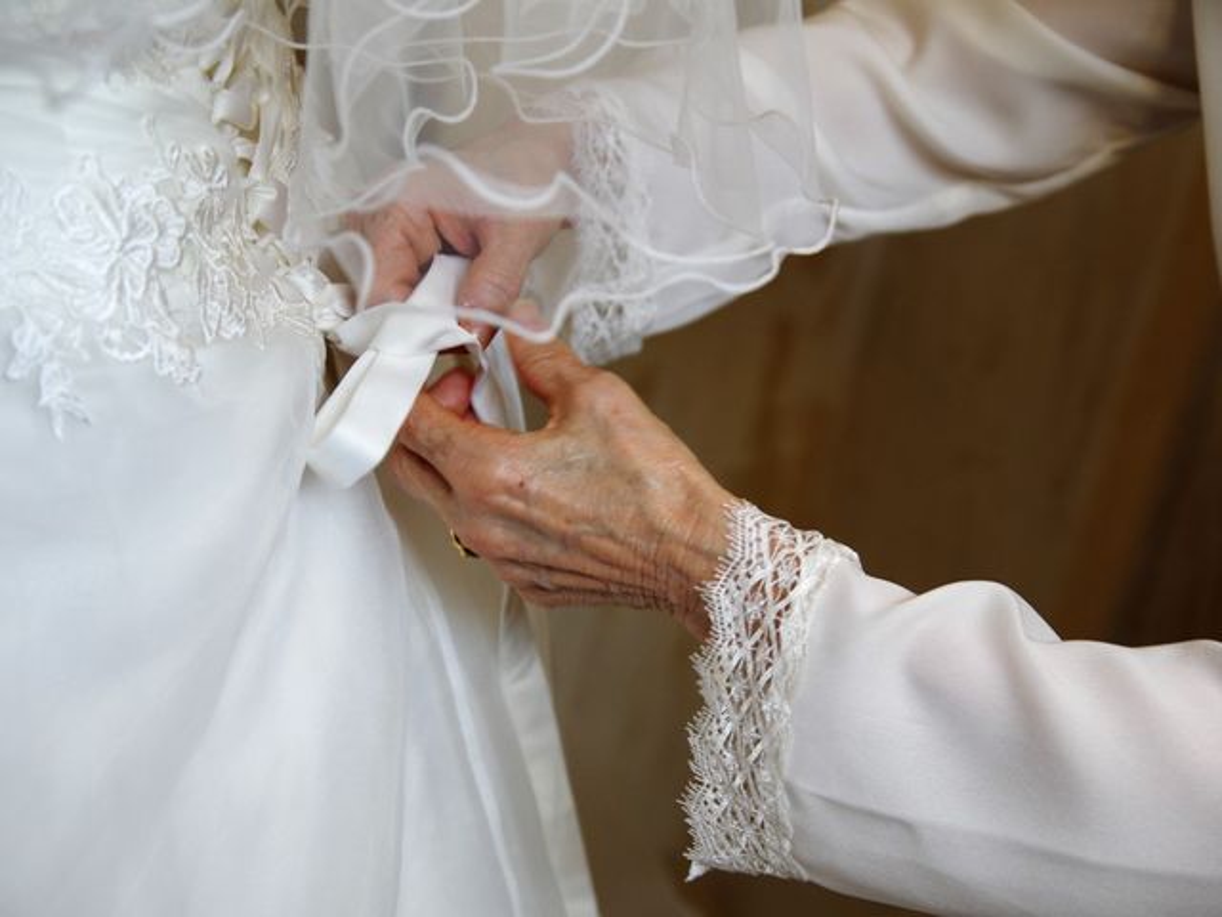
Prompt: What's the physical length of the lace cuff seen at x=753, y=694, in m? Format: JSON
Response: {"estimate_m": 0.131}

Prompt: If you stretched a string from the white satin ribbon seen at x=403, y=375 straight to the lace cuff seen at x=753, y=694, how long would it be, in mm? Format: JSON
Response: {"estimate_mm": 173}

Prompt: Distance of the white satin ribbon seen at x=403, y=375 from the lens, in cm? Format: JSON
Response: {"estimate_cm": 71.8}

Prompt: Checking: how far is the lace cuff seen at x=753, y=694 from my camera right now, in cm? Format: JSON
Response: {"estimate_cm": 72.5}

